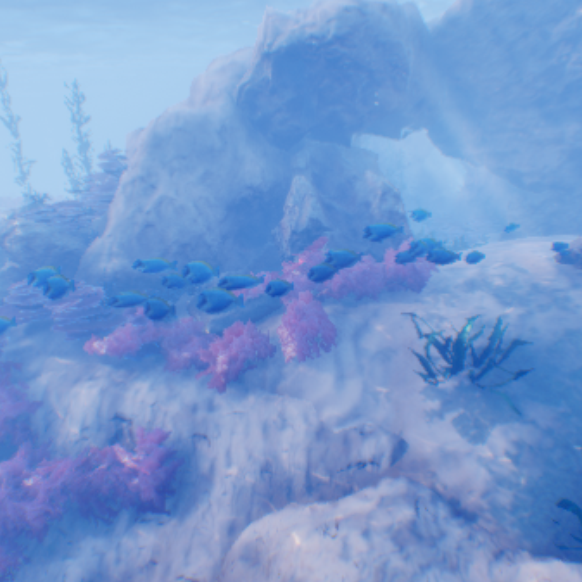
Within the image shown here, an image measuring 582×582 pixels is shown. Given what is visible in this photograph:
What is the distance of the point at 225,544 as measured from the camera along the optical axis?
8500mm

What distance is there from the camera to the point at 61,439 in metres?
10.5

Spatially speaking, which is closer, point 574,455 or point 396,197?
point 574,455

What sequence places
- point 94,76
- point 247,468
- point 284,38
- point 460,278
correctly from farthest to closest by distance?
point 94,76 → point 284,38 → point 460,278 → point 247,468

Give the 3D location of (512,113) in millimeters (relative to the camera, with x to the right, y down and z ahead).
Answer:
(7035, -5734, 17641)

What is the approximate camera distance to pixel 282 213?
15667 mm

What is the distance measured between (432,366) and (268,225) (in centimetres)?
730

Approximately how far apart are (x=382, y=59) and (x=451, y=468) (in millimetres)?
11389

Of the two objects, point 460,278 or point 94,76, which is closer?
point 460,278

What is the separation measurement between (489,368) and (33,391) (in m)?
8.82

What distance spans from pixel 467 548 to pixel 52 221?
13.2 m

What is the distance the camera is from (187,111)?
604 inches

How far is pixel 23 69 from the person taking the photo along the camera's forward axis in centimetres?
5452

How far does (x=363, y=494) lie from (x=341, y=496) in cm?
41

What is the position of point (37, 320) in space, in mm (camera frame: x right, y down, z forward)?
(-5845, 642, 12523)

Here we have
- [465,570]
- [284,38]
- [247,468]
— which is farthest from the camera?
[284,38]

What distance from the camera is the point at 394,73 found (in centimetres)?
1556

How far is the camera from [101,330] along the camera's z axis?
40.6 feet

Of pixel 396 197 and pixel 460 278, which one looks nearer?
pixel 460 278

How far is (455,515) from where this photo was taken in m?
7.60

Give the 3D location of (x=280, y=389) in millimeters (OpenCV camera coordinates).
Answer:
(-207, 1759, 10188)

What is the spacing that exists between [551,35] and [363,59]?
5.92 m

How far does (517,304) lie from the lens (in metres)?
10.8
